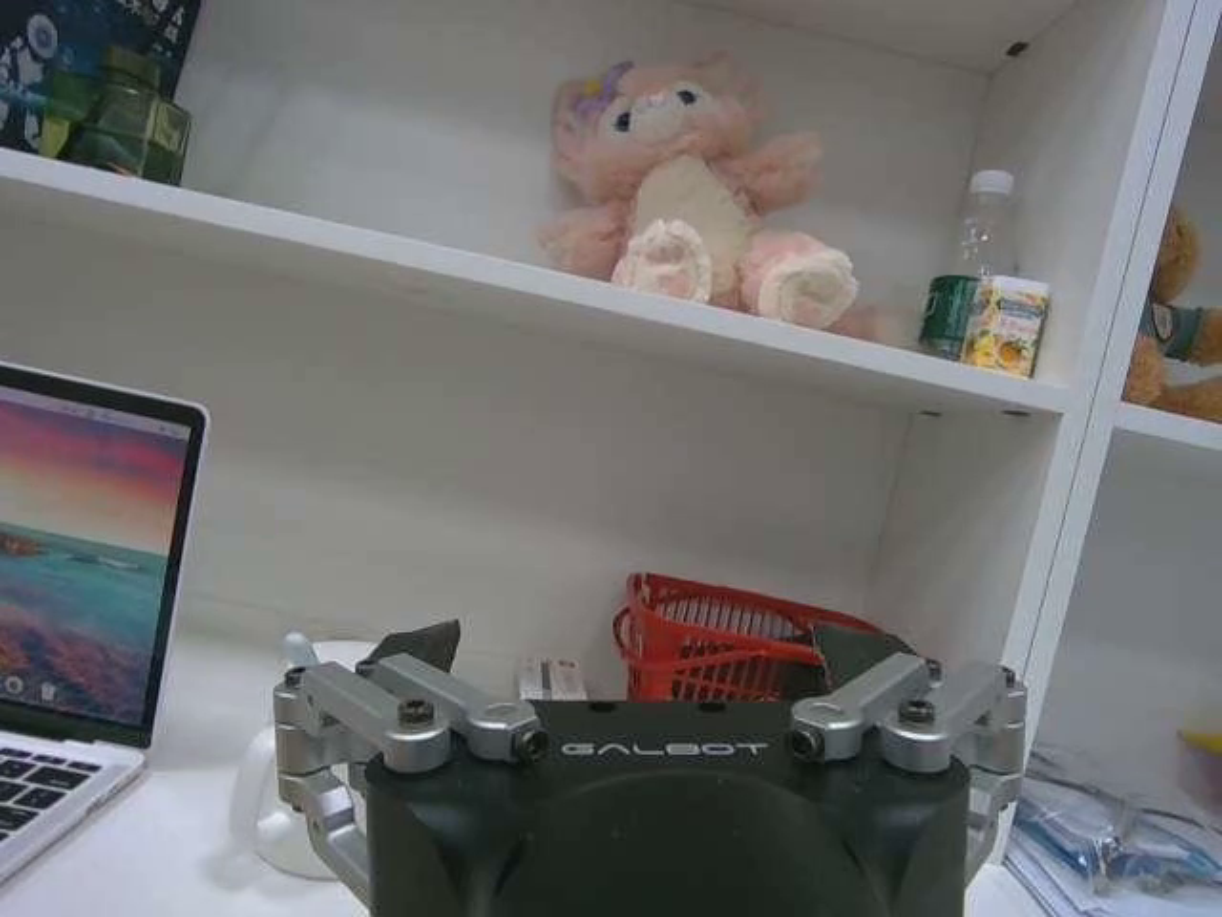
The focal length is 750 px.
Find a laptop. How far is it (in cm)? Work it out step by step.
Pixel: (100, 463)
Endpoints: (103, 386), (103, 803)
Size in pixels = 803 - 386 = 417 px
Actual size ≈ 22.3 cm
Depth = focal length · actual size / size in pixels = 750 · 22.3 / 417 = 40.1 cm
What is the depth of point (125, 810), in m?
0.392
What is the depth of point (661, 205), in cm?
63.0
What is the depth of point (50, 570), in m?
0.419
